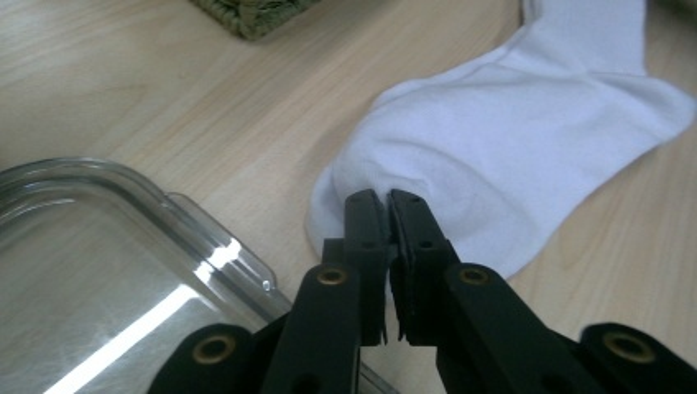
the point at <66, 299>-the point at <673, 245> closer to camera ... the point at <66, 299>
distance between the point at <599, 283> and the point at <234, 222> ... 14 cm
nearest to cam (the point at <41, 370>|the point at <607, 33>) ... the point at <41, 370>
